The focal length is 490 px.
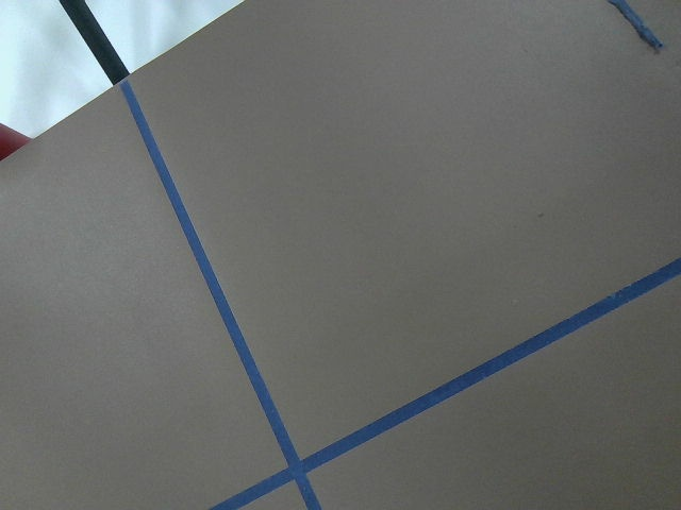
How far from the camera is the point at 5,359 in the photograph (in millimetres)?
459

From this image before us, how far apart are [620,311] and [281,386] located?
26.0cm

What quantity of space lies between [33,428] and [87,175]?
237 mm

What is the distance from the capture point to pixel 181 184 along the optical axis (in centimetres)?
45.1

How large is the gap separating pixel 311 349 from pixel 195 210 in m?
0.163

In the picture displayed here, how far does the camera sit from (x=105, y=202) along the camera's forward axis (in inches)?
18.31

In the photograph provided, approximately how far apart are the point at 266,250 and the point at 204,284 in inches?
2.45

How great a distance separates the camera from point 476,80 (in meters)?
0.406

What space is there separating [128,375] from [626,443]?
39.1 cm

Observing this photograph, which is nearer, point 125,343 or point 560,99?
point 560,99

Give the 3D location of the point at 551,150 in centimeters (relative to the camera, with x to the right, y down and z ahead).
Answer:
(16.3, -8.3, 38.3)

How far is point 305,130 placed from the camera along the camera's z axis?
0.432m

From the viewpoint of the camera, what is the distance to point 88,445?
42.5cm

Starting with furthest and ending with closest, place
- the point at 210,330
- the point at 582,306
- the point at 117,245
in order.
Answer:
the point at 117,245 > the point at 210,330 > the point at 582,306

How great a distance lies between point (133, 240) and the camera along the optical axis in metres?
0.451

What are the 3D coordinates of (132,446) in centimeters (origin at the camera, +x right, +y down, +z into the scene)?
(-17.6, 15.9, 41.6)

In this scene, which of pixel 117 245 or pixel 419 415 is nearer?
pixel 419 415

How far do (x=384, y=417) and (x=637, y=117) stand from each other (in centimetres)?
29.7

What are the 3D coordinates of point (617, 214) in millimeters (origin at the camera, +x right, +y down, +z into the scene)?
(204, -32, 364)

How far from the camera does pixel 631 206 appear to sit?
0.363 meters

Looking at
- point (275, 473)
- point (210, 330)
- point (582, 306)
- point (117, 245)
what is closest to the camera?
point (582, 306)

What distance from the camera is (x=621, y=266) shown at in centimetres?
35.8

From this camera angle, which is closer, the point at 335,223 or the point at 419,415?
the point at 419,415
